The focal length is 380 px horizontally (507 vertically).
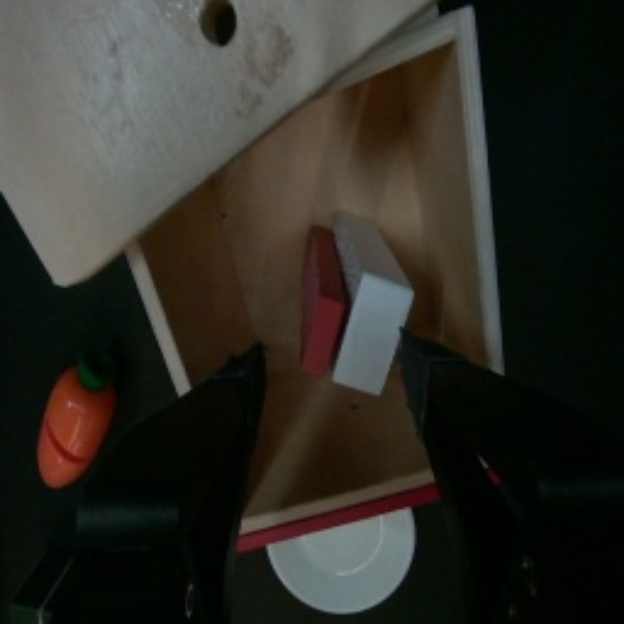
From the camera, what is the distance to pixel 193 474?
77 mm

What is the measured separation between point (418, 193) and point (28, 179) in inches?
6.26

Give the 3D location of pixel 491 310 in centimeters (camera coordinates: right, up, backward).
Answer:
(5.7, 0.0, -12.2)

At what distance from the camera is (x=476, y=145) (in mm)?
108

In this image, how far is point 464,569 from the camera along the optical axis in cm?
10.3

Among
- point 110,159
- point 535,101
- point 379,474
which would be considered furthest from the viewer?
point 535,101

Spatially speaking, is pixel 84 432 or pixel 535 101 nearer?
pixel 535 101

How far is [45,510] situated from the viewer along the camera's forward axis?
10.72 inches

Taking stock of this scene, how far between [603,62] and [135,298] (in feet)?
0.869

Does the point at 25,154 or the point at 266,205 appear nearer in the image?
the point at 25,154

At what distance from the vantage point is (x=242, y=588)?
27.8cm

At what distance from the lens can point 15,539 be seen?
0.281 meters

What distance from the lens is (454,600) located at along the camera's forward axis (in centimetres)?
26.8

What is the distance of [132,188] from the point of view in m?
0.105

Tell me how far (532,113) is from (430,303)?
0.287ft

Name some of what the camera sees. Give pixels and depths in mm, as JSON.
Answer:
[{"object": "salmon sushi", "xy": [361, 303], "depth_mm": 138}, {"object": "wooden box", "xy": [303, 166], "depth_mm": 195}]

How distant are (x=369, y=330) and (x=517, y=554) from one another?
7.4cm

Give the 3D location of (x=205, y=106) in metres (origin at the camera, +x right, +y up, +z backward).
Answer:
(-0.028, 0.040, -0.099)
